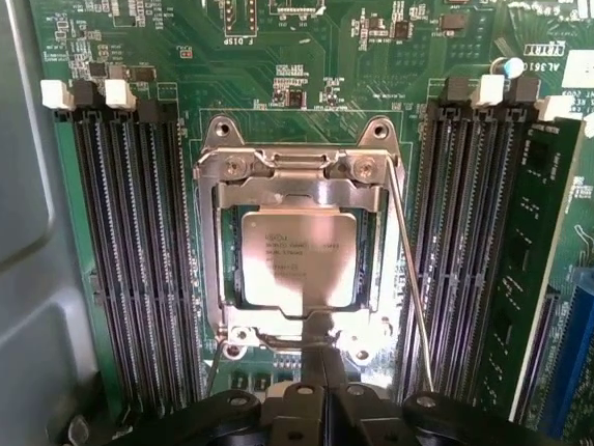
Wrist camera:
Guess how far the motherboard @ (x=301, y=42) is from the lens. [inches] Leave out the unit.
5.4
How far does the motherboard @ (x=301, y=42) sit from the socket @ (x=230, y=176) in inches? Leave out the unit.
2.0
Estimate, in the real 3D scene, the distance from the spot at (x=144, y=221) to the spot at (x=24, y=353). [inches] Leave out the unit.
2.4
